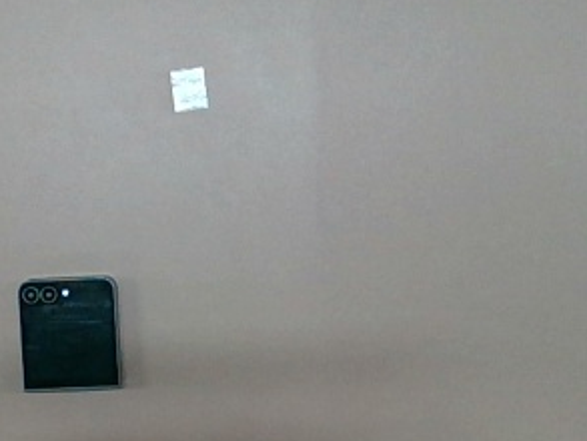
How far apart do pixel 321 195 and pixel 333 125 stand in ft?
0.168

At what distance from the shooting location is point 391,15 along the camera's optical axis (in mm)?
580

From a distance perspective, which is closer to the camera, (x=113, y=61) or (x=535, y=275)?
(x=113, y=61)

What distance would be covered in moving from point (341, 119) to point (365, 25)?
0.224 feet

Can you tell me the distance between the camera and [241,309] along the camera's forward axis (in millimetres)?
573

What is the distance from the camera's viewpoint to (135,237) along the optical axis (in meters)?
0.561

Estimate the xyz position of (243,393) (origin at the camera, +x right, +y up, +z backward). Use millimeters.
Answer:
(-38, -129, -575)

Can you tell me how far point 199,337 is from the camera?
1.869ft

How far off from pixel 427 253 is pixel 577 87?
6.24 inches

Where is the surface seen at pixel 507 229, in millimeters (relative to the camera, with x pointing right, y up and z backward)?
(153, -8, -598)

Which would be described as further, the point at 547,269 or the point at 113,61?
the point at 547,269

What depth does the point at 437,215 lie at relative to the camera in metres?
0.591

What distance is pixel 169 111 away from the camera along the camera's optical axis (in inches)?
22.11

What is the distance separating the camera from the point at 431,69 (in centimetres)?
58.6

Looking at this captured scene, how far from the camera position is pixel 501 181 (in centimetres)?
59.6

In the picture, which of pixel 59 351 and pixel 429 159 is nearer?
pixel 59 351

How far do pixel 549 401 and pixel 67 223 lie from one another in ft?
1.253

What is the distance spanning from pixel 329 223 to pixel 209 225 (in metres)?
0.088

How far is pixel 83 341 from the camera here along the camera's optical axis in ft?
1.815

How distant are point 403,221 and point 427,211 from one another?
1.9cm

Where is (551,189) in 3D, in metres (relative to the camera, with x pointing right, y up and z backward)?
(0.184, 0.021, -0.602)
